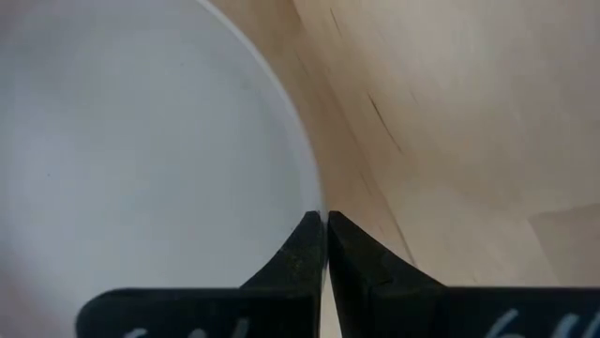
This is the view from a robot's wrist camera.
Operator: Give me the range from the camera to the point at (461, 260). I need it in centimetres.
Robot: 12.4 cm
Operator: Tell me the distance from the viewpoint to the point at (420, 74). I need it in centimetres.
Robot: 11.2 cm
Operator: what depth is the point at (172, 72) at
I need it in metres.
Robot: 0.125 m
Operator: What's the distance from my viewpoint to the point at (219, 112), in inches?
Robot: 4.9 in
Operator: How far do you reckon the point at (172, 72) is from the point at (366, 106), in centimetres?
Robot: 8.2 cm
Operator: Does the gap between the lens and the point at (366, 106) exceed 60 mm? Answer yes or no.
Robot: yes
